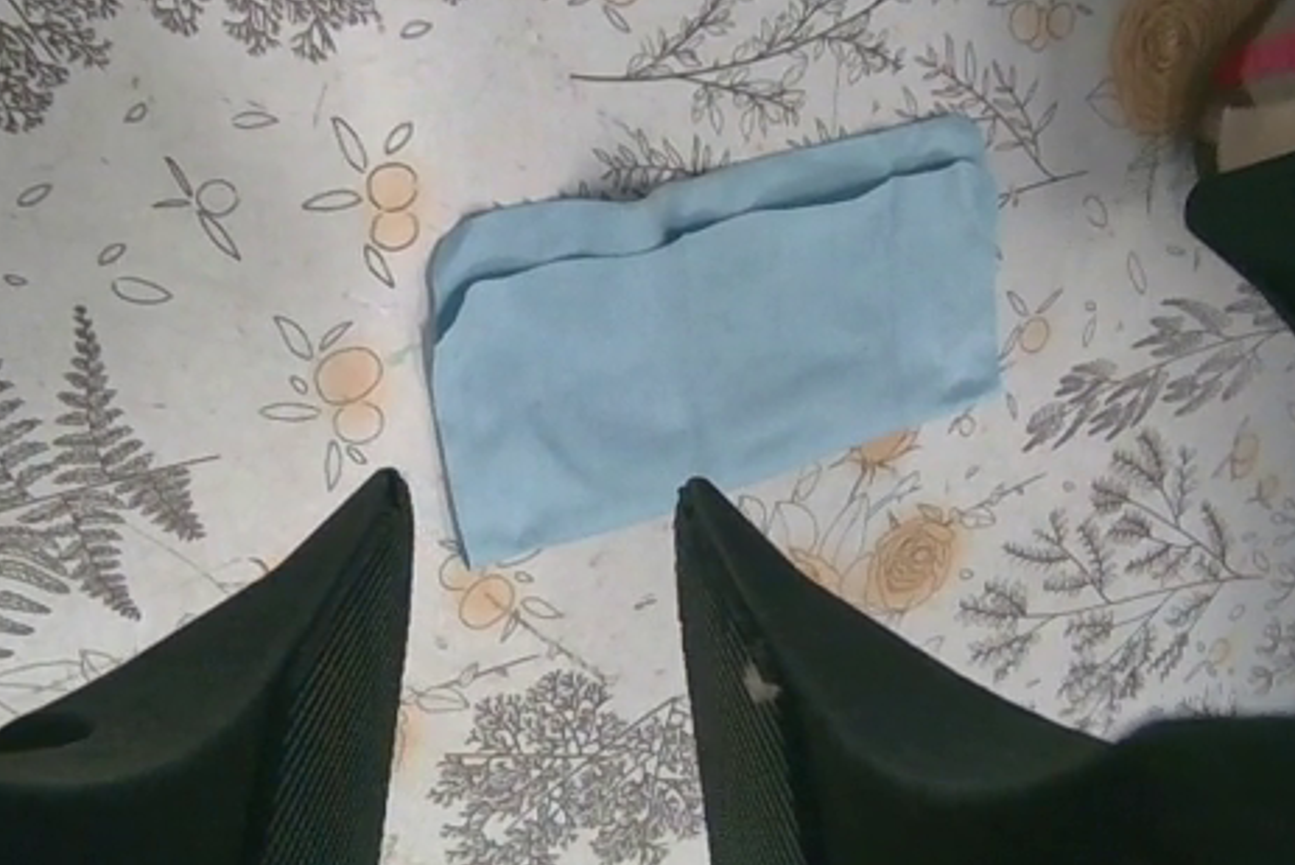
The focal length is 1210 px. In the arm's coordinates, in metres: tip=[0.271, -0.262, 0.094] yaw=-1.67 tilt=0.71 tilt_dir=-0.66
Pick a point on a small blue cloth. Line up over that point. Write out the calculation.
Small blue cloth: pixel (728, 323)
Where the gripper would land: (354, 323)
Gap right in the image ≈ 0.080 m
Gap up in the image ≈ -0.007 m
Image right, in the arm's axes = (cos(yaw), sin(yaw)) = (cos(-1.67), sin(-1.67)) = (-0.099, -0.995)
Image up, in the arm's axes = (-sin(yaw), cos(yaw)) = (0.995, -0.099)
Move = gap right × image right + gap up × image up = 0.080 × (-0.099, -0.995) + (-0.007) × (0.995, -0.099) = (-0.015, -0.079) m
New position = tip + move = (0.271, -0.262) + (-0.015, -0.079) = (0.256, -0.341) m
Length of the move = √((-0.015)² + (-0.079)²) = 0.080 m
Lined up already (within 0.02 m)? 0.080 ≥ 0.02, so no
